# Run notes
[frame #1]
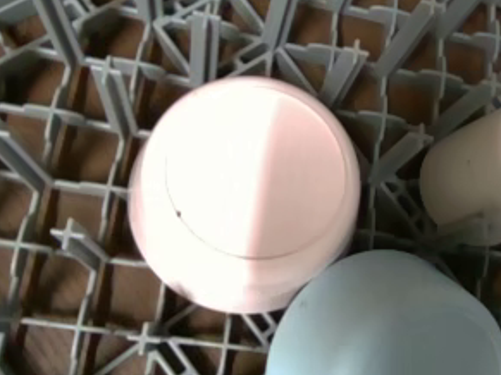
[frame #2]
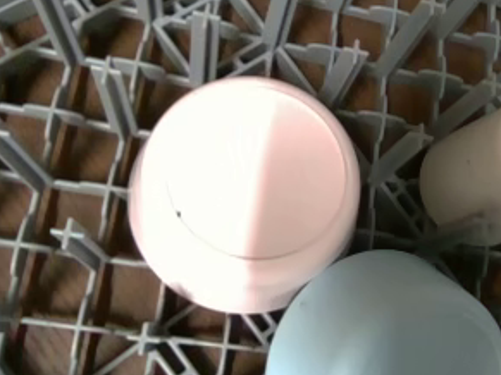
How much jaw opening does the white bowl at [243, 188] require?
~11.2 cm

